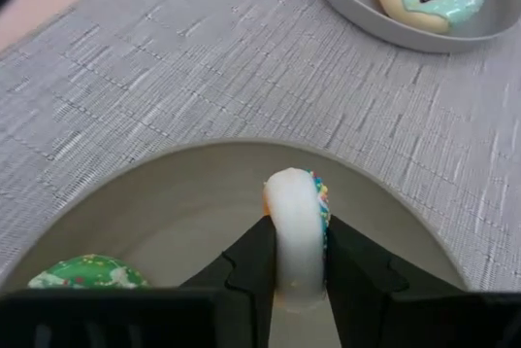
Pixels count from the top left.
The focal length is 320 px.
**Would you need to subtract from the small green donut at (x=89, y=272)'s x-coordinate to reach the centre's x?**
no

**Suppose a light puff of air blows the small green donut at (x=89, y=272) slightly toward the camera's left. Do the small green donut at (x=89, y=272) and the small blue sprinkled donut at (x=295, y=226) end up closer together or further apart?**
further apart

